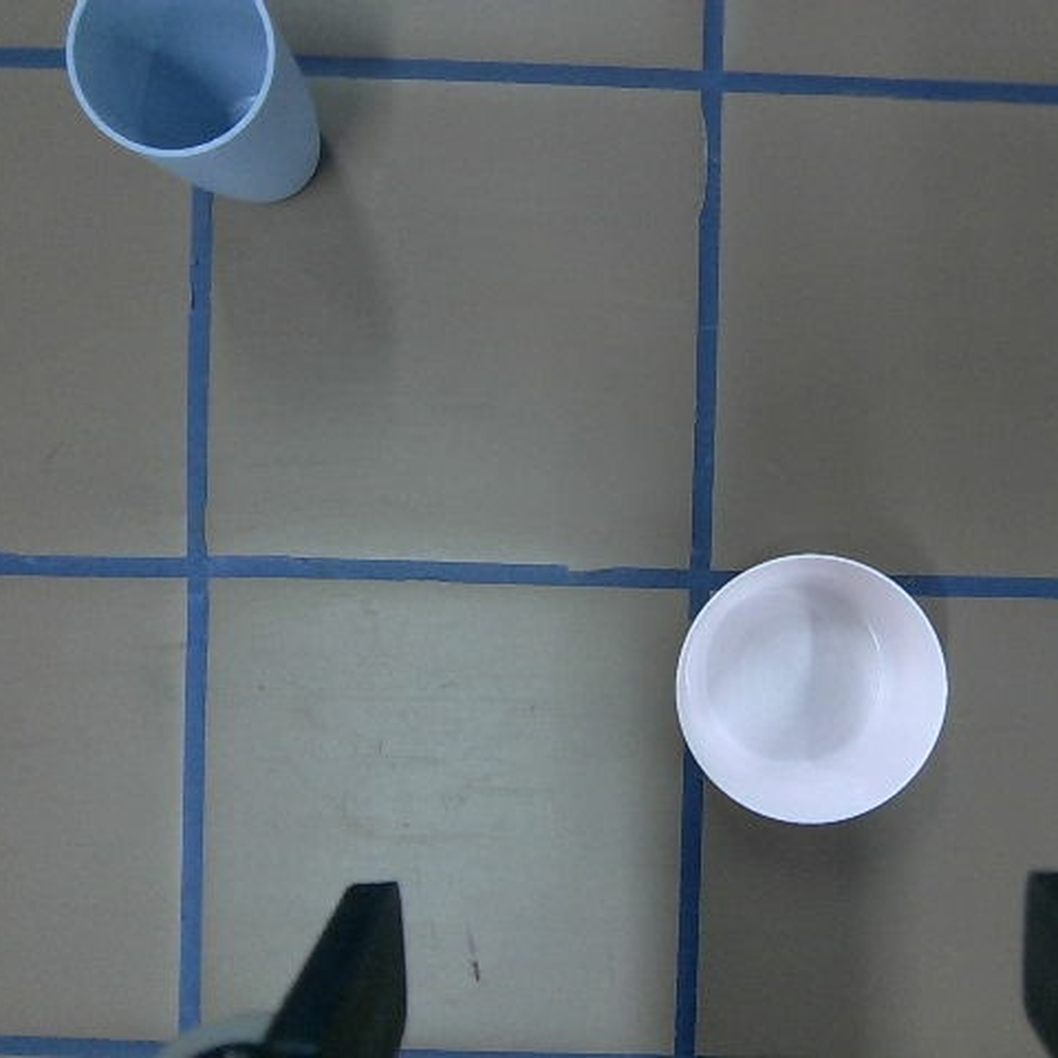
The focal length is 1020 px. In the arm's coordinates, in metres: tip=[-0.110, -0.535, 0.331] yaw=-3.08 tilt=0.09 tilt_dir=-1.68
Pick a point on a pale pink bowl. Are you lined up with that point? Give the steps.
Pale pink bowl: at (812, 691)
Spot straight below the gripper: (649, 634)
Error right in the picture ~ 0.078 m
Error up in the picture ~ -0.029 m
Picture right, in the arm's axes = (cos(yaw), sin(yaw)) = (cos(-3.08), sin(-3.08)) = (-0.998, -0.062)
Picture up, in the arm's axes = (-sin(yaw), cos(yaw)) = (0.062, -0.998)
Move = error right * picture right + error up * picture up = 0.078 * (-0.998, -0.062) + (-0.029) * (0.062, -0.998) = (-0.080, 0.024) m
New position = tip + move = (-0.110, -0.535) + (-0.080, 0.024) = (-0.190, -0.511) m
Length of the move = sqrt((-0.080)**2 + 0.024**2) = 0.084 m
Lined up (within 0.02 m)? 0.084 >= 0.02, so no
